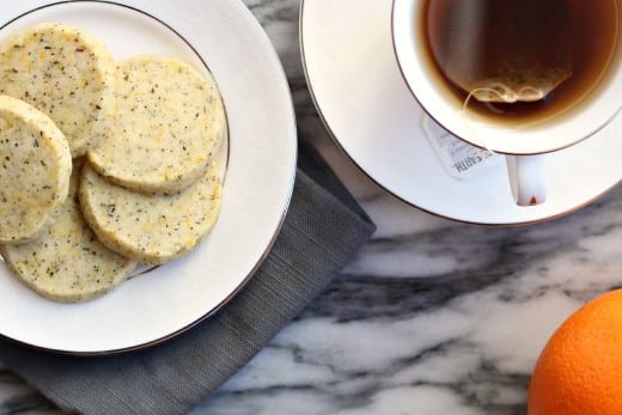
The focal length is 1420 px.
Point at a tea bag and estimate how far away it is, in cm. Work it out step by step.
Position in the image: (508, 48)
Endpoints: (446, 55), (569, 42)
Span in the image = √((569 - 446)² + (55 - 42)²) = 124 px
True span ≈ 4.9 cm
Distance from the camera = focal length × true span / span in the image = 1420 × 4.9 / 124 = 56.1 cm
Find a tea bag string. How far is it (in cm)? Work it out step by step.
Position in the image: (471, 123)
Endpoints: (468, 93), (489, 154)
Span in the image = √((489 - 468)² + (154 - 93)²) = 65 px
True span ≈ 2.4 cm
Distance from the camera = focal length × true span / span in the image = 1420 × 2.4 / 65 = 52.4 cm
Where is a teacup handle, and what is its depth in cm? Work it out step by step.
Position in the image: (528, 178)
Endpoints: (523, 156), (532, 205)
Span in the image = √((532 - 523)² + (205 - 156)²) = 50 px
True span ≈ 1.9 cm
Distance from the camera = focal length × true span / span in the image = 1420 × 1.9 / 50 = 54.0 cm
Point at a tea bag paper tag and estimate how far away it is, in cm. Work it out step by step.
Position in the image: (457, 152)
Endpoints: (422, 128), (483, 169)
Span in the image = √((483 - 422)² + (169 - 128)²) = 73 px
True span ≈ 3.0 cm
Distance from the camera = focal length × true span / span in the image = 1420 × 3.0 / 73 = 58.4 cm
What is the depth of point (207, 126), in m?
0.579
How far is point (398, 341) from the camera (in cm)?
62.4
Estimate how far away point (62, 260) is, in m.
0.579
